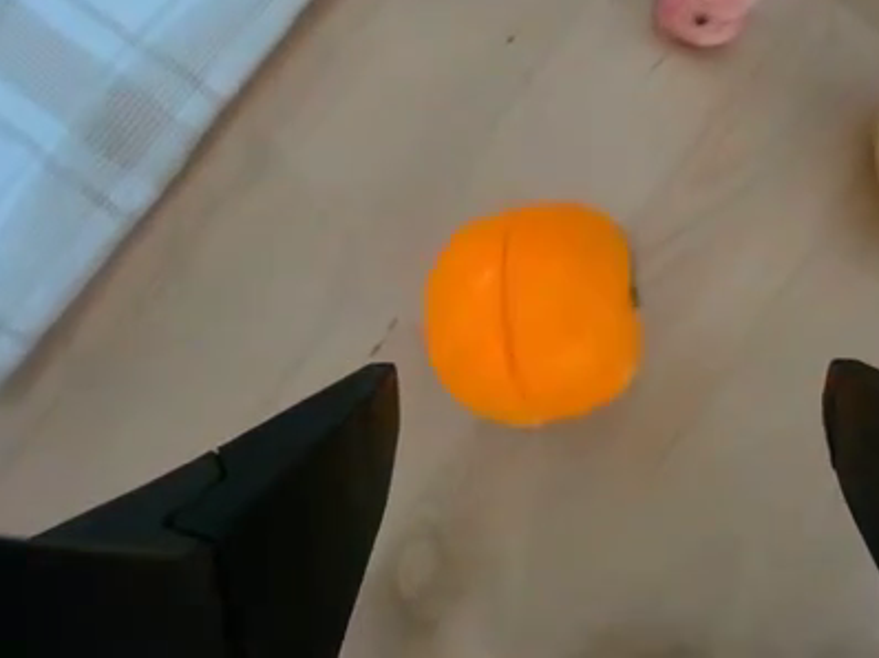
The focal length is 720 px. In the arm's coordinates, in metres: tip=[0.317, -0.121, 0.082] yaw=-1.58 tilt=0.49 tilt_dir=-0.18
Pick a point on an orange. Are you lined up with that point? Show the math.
Orange: at (533, 334)
Where the gripper would land: (559, 385)
Error right in the image ≈ -0.006 m
Error up in the image ≈ 0.011 m
Image right, in the arm's axes = (cos(yaw), sin(yaw)) = (cos(-1.58), sin(-1.58)) = (-0.009, -1.000)
Image up, in the arm's axes = (-sin(yaw), cos(yaw)) = (1.000, -0.009)
Move = error right · image right + error up · image up = -0.006 · (-0.009, -1.000) + 0.011 · (1.000, -0.009) = (0.011, 0.006) m
Goal = tip + move = (0.317, -0.121) + (0.011, 0.006) = (0.328, -0.115) m
Length of the move = √(0.011² + 0.006²) = 0.013 m
Lined up (within 0.02 m)? 0.013 < 0.02, so yes
